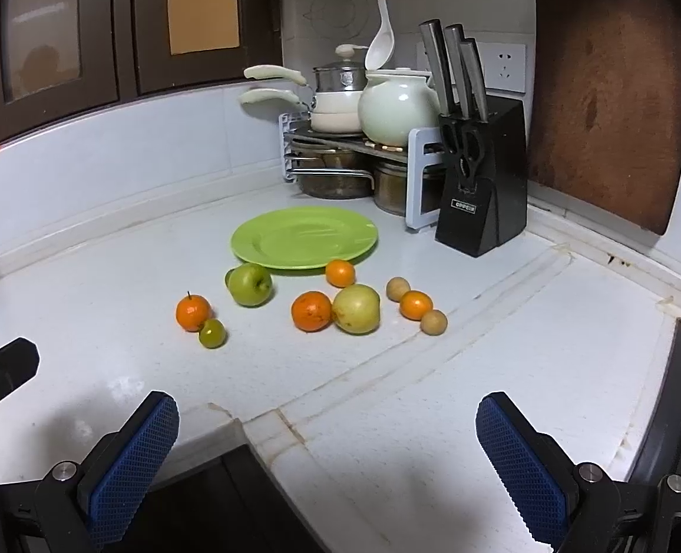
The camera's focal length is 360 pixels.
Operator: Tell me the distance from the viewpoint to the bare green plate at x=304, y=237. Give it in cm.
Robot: 57.2 cm
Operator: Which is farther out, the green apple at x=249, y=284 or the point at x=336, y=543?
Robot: the green apple at x=249, y=284
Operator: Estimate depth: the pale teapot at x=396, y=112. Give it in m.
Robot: 0.518 m
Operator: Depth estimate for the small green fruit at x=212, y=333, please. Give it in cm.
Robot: 34.7 cm
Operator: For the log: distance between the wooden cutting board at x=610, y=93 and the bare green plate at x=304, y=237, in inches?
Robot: 21.2 in
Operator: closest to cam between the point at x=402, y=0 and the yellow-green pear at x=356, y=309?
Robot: the yellow-green pear at x=356, y=309
